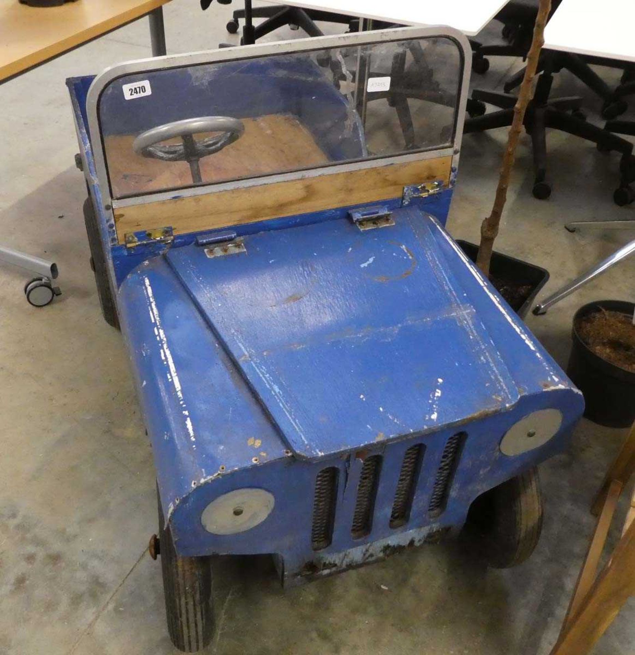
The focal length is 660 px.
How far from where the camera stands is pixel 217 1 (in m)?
4.86

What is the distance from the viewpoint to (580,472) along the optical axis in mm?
2137

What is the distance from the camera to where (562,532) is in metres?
1.98

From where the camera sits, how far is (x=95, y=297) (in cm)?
270

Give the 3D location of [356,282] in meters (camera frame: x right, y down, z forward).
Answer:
(0.10, -0.11, 1.67)

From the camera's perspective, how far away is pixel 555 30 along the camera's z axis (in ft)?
8.25

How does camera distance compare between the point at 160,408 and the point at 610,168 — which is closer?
the point at 160,408

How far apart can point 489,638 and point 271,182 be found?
1345mm

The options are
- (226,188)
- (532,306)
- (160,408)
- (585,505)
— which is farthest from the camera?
(532,306)

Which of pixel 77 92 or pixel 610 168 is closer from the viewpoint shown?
pixel 77 92

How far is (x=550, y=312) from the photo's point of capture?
2701 mm

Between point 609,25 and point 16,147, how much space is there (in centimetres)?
297

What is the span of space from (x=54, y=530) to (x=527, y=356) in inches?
56.2

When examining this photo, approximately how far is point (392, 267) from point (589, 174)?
91.8 inches

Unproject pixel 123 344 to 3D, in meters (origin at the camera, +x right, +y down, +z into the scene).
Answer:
(-0.74, 0.06, 2.50)

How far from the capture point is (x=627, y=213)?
330 cm

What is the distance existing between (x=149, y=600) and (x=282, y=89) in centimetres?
161

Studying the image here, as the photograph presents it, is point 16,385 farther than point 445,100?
Yes

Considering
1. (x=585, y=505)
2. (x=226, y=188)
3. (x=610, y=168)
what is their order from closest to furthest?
(x=226, y=188), (x=585, y=505), (x=610, y=168)

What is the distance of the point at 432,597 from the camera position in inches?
71.3

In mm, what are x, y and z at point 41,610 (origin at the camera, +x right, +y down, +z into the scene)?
(-737, 757, 1753)

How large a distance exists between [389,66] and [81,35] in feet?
4.18

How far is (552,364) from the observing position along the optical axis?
60.3 inches
